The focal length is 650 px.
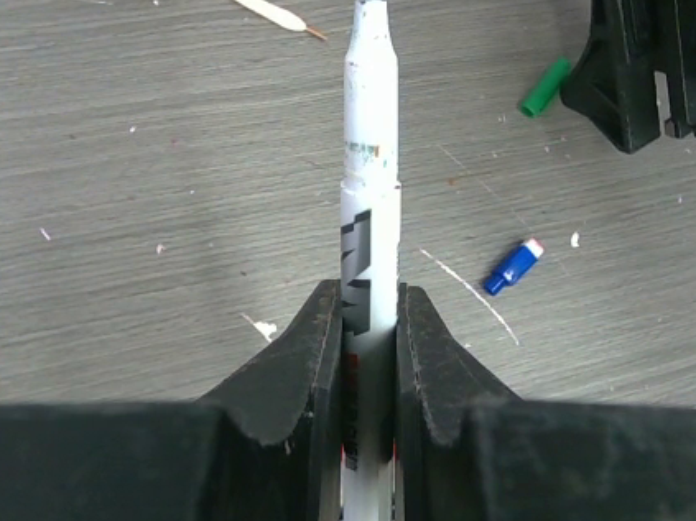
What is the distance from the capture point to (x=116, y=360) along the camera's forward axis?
13.11 inches

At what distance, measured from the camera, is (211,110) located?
35.0cm

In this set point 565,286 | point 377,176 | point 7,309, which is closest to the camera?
point 377,176

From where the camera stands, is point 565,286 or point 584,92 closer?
point 584,92

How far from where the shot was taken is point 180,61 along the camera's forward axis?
13.75 inches

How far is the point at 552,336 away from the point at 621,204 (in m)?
0.09

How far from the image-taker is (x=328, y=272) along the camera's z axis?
1.164 feet

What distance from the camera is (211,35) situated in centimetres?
35.3

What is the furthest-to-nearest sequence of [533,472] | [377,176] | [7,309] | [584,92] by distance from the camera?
[584,92] > [7,309] > [377,176] > [533,472]

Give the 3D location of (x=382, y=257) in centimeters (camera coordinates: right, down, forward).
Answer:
(0.6, -0.1, 10.5)

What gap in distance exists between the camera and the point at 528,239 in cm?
37.7

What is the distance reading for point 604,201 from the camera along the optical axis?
15.25 inches

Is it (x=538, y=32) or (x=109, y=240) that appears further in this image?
(x=538, y=32)

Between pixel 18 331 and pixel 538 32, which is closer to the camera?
pixel 18 331

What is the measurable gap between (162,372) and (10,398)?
0.235 feet

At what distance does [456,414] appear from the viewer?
0.248 ft

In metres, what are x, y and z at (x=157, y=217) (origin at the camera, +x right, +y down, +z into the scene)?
(-0.100, -0.023, 0.341)

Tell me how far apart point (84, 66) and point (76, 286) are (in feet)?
0.38

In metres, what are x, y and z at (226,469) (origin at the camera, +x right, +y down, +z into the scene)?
(-0.008, 0.014, 0.043)

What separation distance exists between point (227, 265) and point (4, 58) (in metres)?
0.16

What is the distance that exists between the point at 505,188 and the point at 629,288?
0.323 feet

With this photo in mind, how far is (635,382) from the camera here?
0.38 metres

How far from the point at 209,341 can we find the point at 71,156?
0.392 feet
